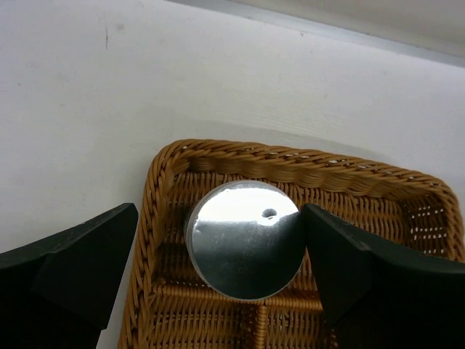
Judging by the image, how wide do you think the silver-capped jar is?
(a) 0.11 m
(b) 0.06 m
b
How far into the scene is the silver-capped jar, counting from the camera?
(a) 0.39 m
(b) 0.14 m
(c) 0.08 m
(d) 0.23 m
b
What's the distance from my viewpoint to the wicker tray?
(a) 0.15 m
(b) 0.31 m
b
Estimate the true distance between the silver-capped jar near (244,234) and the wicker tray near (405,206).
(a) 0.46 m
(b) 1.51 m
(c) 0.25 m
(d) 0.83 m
c
